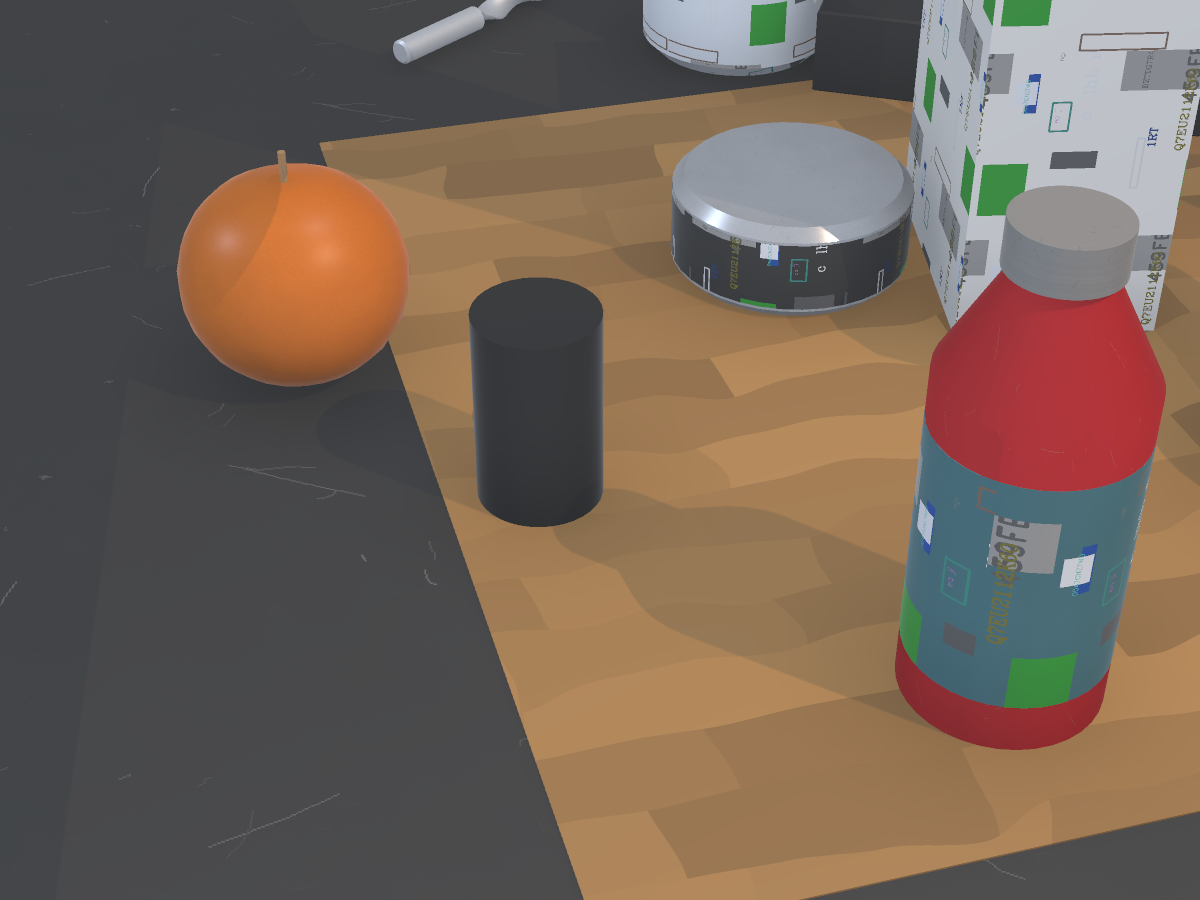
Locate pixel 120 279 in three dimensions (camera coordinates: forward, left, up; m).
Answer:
(0.703, 0.171, 0.061)

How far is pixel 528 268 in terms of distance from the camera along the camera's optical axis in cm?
70.7

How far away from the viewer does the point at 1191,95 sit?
2.034ft

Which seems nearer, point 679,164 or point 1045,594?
point 1045,594

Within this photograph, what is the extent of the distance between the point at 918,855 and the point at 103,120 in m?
0.485

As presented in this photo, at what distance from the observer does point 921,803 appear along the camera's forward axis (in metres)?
0.497

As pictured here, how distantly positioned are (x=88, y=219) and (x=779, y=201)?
0.855 feet

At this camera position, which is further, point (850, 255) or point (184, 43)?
point (184, 43)

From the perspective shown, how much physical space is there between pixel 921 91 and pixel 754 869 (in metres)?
0.334

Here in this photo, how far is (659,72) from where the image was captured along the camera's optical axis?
837mm

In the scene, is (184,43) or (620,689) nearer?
(620,689)

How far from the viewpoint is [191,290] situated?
2.022ft

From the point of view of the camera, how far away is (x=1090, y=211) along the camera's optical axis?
453 mm

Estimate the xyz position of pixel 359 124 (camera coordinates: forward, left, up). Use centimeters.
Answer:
(79.9, 9.8, 13.2)

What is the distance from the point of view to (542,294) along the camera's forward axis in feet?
1.881

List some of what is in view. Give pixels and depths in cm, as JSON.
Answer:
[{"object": "bottle", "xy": [1031, 481], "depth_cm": 46.2}]

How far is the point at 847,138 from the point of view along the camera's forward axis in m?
0.712

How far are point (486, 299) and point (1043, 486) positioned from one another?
183mm
